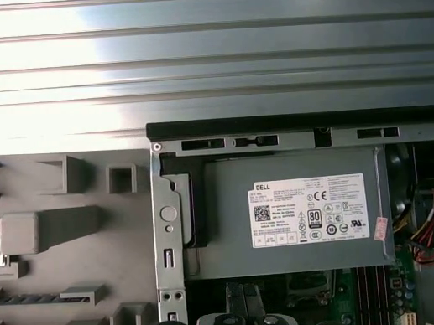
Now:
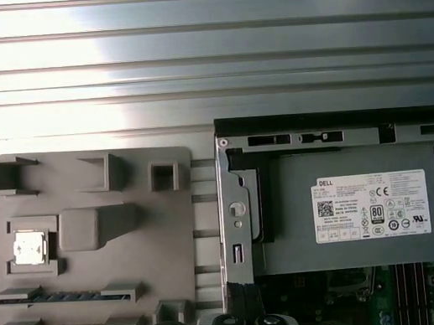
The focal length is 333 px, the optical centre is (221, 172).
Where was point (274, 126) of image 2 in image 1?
[209, 130]
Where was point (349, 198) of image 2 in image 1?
[286, 202]
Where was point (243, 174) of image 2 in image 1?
[175, 179]
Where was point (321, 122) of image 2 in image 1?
[256, 126]
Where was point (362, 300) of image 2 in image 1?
[323, 303]
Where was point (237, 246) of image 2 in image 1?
[168, 251]
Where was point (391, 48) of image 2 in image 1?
[357, 49]
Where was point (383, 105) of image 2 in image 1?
[348, 107]
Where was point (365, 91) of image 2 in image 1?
[330, 93]
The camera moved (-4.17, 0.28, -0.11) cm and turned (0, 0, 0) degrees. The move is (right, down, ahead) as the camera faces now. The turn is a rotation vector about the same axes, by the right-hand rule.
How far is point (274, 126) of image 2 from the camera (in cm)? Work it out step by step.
Same point in image 1: (209, 130)
Lens distortion: small
Corrected for the turn = (209, 130) rotated by (0, 0, 0) degrees = (209, 130)
Parallax in x = 209 - 274 = -65 px
Pixels from centre = 209 - 221 = -12 px
Depth = (focal length * move right - pixels from centre * move ahead) / parallax = (333 * (-4.17) - (-12) * (-0.11)) / (-65) = (-1388.61 - 1.32) / (-65) = -1389.93 / (-65) = 21.4 cm
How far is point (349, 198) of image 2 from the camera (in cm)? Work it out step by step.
Same point in image 1: (286, 202)
Lens distortion: small
Corrected for the turn = (286, 202) rotated by (0, 0, 0) degrees = (286, 202)
Parallax in x = 286 - 349 = -63 px
Pixels from centre = 286 - 221 = 65 px
Depth = (focal length * move right - pixels from centre * move ahead) / parallax = (333 * (-4.17) - 65 * (-0.11)) / (-63) = (-1388.61 - (-7.15)) / (-63) = -1381.46 / (-63) = 21.9 cm
